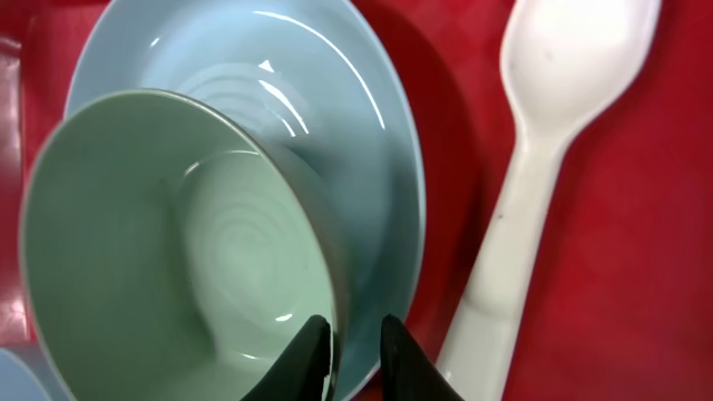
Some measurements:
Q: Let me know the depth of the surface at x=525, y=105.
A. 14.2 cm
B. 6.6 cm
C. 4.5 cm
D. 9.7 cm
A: D
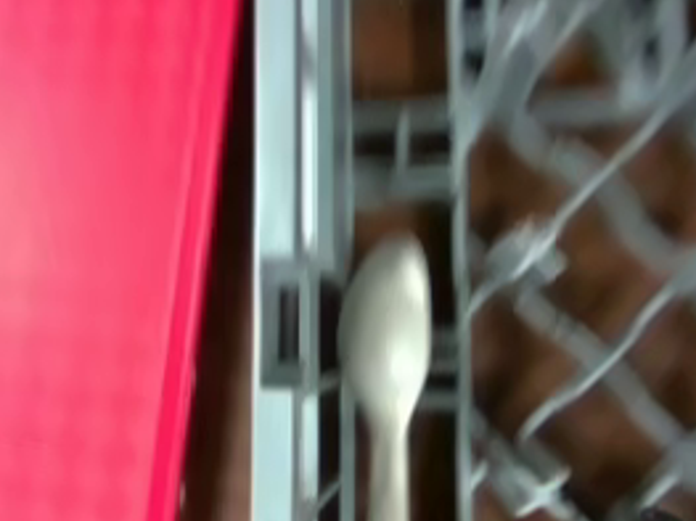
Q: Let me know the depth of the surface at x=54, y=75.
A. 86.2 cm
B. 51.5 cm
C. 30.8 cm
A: C
